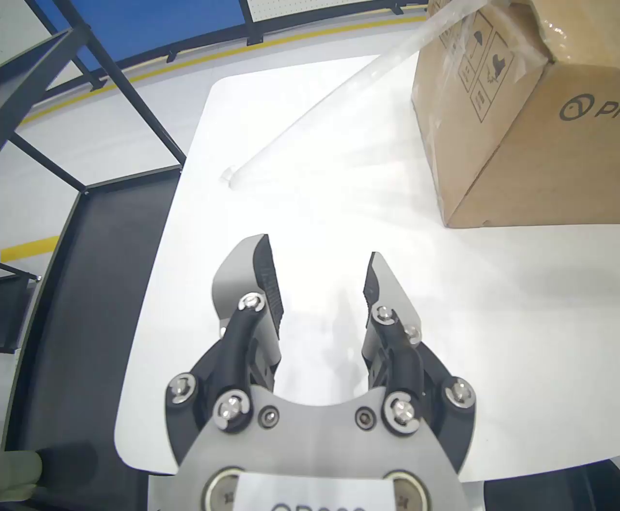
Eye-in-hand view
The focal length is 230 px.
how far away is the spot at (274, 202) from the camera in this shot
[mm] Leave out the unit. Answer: 295
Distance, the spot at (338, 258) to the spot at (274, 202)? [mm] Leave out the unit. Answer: 113
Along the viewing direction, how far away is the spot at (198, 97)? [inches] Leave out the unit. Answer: 60.4
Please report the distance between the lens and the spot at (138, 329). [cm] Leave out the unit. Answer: 24.1
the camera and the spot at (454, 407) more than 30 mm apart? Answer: yes
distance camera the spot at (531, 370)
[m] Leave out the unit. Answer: 0.183
